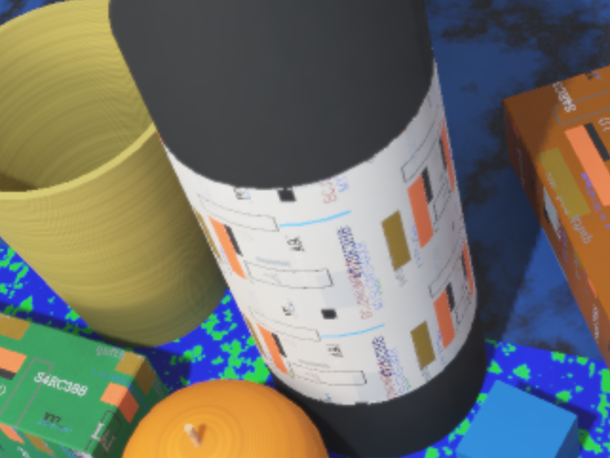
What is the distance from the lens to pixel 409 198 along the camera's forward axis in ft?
0.991

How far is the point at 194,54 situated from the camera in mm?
252

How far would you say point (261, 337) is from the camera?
1.177 feet

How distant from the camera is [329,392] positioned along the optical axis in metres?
0.364

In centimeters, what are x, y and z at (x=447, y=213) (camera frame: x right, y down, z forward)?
(4.0, -0.4, 32.6)

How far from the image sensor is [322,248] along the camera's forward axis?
301 mm

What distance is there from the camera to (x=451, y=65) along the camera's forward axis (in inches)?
19.86

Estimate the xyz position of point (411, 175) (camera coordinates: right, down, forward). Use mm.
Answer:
(27, -14, 297)

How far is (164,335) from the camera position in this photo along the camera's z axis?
0.440 meters

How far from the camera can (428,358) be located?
358mm

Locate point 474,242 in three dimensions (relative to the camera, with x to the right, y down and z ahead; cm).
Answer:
(6.5, 0.5, 44.6)

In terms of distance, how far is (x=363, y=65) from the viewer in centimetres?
25.9
